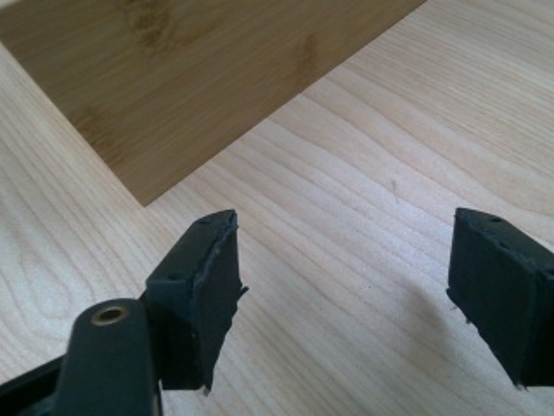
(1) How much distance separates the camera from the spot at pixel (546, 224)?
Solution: Roughly 0.118 m.
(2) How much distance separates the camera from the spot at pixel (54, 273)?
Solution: Somewhere near 0.132 m.
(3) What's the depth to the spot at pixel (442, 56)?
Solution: It's roughly 0.163 m from the lens.
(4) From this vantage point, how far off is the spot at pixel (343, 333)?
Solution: Around 0.110 m.
